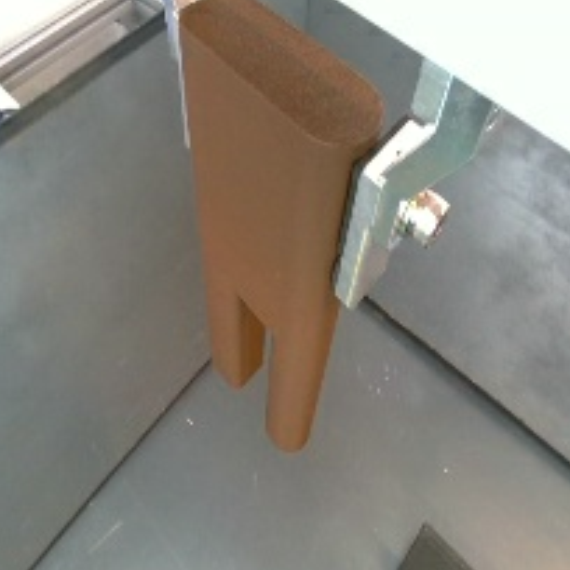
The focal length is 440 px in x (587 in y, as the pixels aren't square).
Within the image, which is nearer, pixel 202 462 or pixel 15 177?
pixel 15 177

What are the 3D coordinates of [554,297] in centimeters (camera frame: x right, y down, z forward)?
(21.9, 0.8, 37.4)

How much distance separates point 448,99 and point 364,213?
28 mm

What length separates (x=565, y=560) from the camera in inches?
13.56

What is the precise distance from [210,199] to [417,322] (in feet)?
1.008

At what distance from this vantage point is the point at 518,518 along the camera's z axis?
0.357m

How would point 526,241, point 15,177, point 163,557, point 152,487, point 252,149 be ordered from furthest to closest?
1. point 526,241
2. point 152,487
3. point 163,557
4. point 15,177
5. point 252,149

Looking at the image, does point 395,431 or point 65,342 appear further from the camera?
point 395,431

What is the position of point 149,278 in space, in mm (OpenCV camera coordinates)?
(-119, -5, 374)

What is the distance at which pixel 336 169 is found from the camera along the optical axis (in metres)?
0.111

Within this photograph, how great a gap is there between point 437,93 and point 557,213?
0.339 metres

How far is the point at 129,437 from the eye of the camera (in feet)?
1.194

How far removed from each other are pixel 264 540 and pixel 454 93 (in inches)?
12.39

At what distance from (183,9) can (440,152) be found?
83mm

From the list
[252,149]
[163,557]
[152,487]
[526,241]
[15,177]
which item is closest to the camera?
[252,149]

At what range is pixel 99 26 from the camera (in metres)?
0.788

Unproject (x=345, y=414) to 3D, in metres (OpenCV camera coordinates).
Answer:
(0.052, 0.086, 0.394)

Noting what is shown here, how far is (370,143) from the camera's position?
0.108 metres

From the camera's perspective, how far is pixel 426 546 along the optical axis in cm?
31.5

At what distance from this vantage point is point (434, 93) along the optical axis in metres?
0.093

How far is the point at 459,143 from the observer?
9.6 centimetres

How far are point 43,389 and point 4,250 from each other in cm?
8.5
